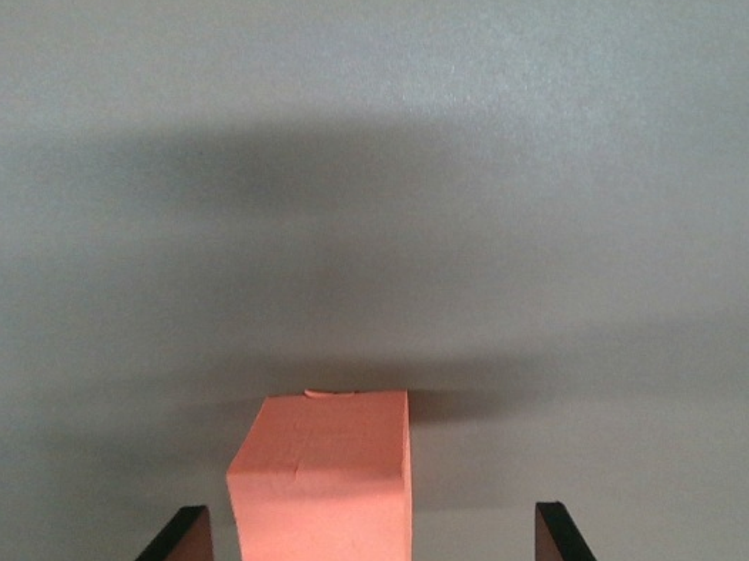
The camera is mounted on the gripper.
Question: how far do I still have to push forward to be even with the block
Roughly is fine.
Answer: 0.03 m

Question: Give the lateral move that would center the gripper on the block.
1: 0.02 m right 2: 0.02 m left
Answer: 2: 0.02 m left

